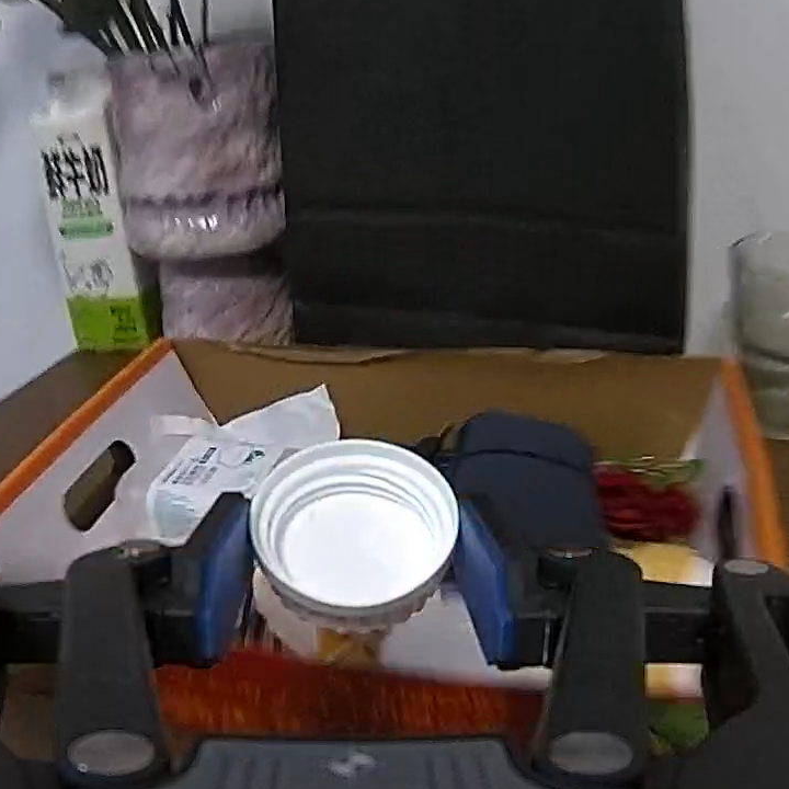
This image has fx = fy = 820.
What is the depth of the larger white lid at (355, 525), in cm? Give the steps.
Physical size ≈ 3.3 cm
Opposite edges: (349, 439), (363, 636)
Size in the image = √((363 − 349)² + (636 − 439)²) = 197 px
Distance = focal length × physical size ÷ size in the image = 820 × 3.3 ÷ 197 = 13.7 cm
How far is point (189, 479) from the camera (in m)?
0.390
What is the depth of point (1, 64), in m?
0.731
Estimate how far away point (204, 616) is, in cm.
9.3
